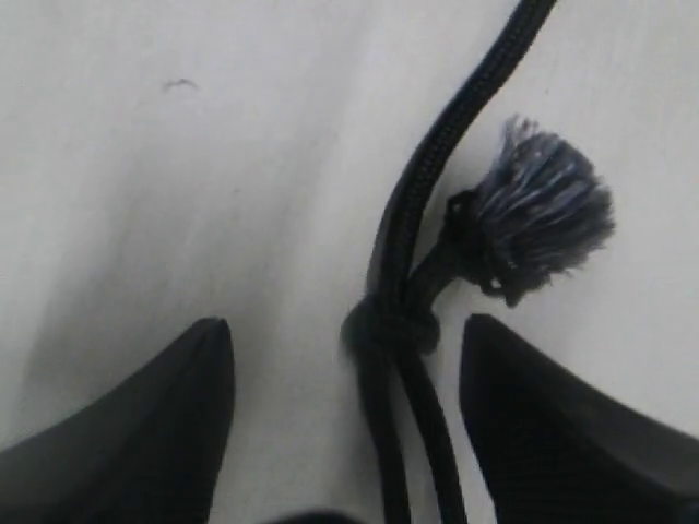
the point at (x=623, y=219)/the point at (x=198, y=317) farther from lens = The point at (x=623, y=219)
the point at (x=331, y=346) depth value = 13.7 cm
est. distance the point at (x=343, y=427) to the point at (x=331, y=346) = 2.2 cm
the point at (x=340, y=430) z-depth = 14.0 cm
